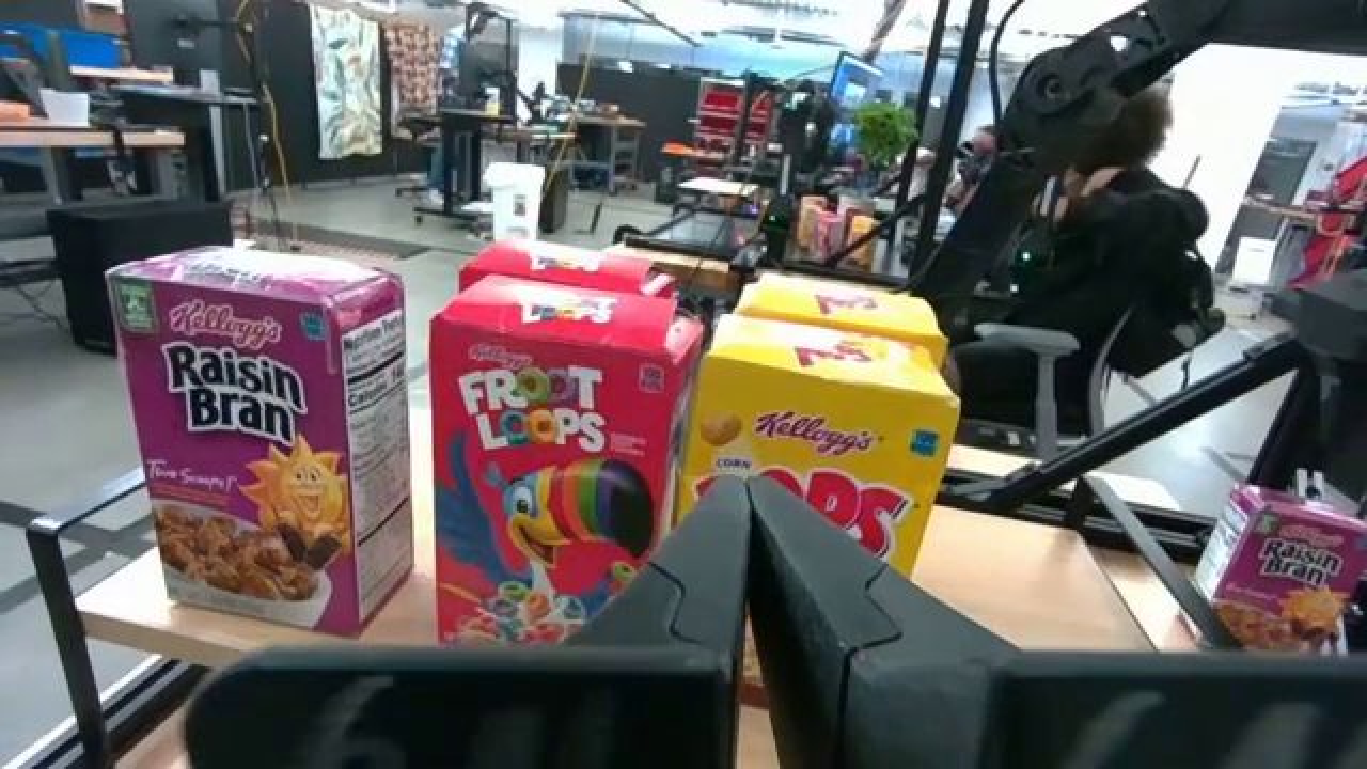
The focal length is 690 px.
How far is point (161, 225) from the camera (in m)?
2.813
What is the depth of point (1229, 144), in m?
4.168
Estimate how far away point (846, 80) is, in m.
2.680
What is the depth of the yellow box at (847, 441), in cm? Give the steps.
True size: about 7.3 cm
Edge pixels: (697, 398), (943, 469)
Apparent size = sqrt((943 - 697)^2 + (469 - 398)^2) = 256 px
Depth = focal length * true size / apparent size = 690 * 7.3 / 256 = 19.7 cm
